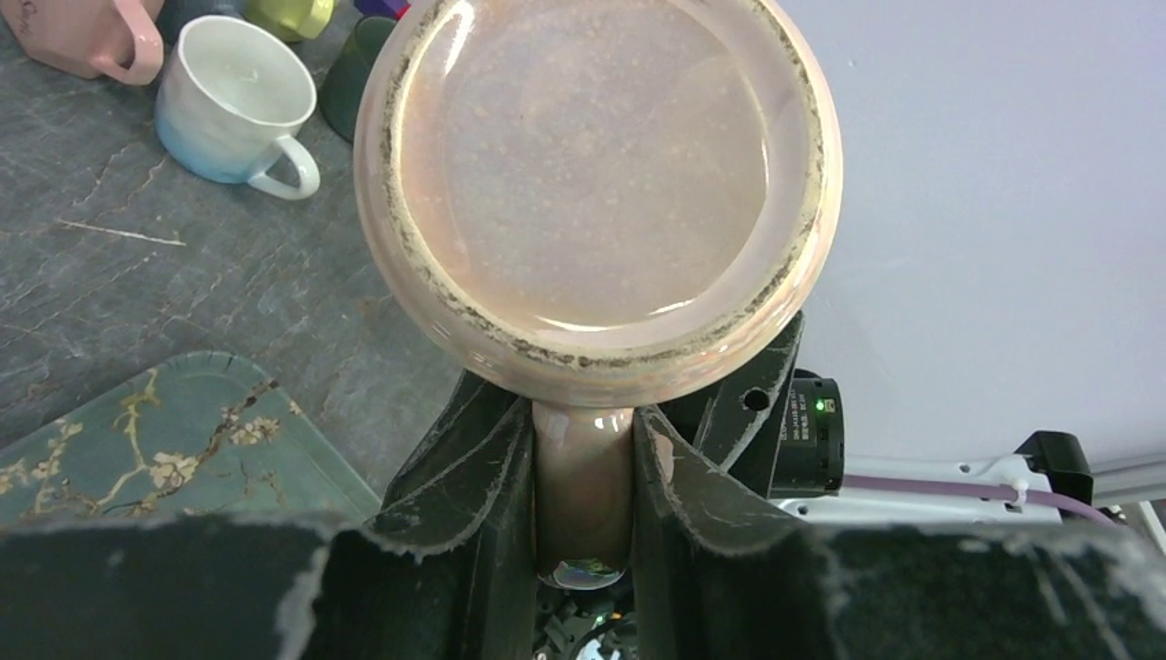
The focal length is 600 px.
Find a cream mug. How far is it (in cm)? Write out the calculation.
Pixel: (601, 143)
Edges: (395, 294), (806, 294)
Size in pixels = 806 - 395 = 411 px
Actual size ≈ 7.2 cm
Depth = focal length × actual size / size in pixels = 600 × 7.2 / 411 = 10.5 cm
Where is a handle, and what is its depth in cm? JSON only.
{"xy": [297, 154], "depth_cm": 42.3}
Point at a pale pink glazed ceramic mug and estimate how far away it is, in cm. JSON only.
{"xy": [95, 37], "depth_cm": 37.5}
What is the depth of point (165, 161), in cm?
43.4
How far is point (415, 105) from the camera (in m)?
0.103
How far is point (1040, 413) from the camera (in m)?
0.617
